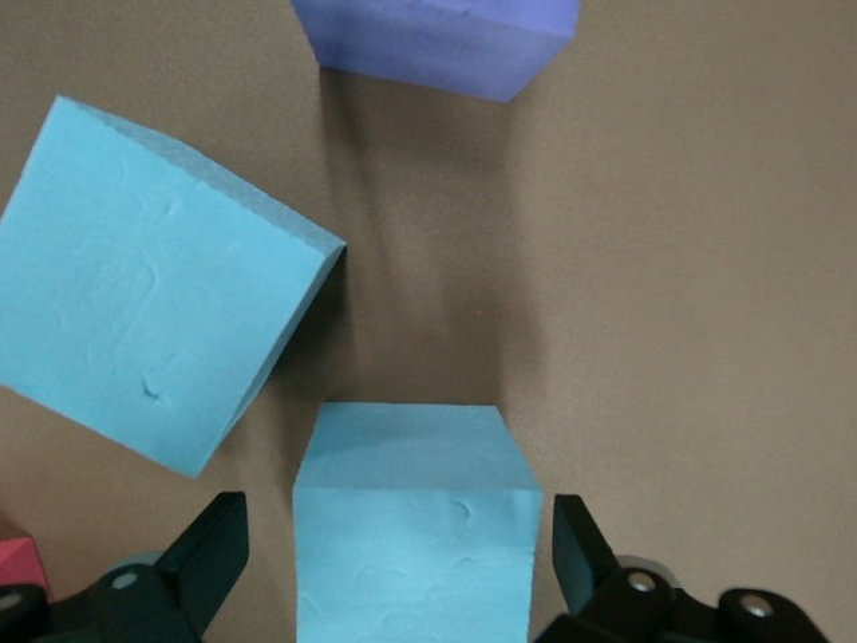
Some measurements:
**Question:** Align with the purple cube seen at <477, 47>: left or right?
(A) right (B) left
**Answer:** A

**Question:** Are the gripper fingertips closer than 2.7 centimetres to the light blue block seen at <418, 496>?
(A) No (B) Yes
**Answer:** A

